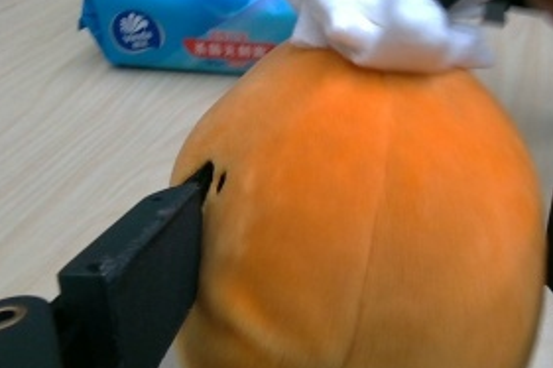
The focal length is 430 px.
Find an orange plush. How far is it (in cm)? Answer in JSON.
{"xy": [367, 311], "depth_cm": 7.5}
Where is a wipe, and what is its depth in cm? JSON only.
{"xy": [368, 12], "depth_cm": 9.5}
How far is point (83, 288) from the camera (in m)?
0.059
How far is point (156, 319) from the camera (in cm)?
7.2
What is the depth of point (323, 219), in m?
0.086
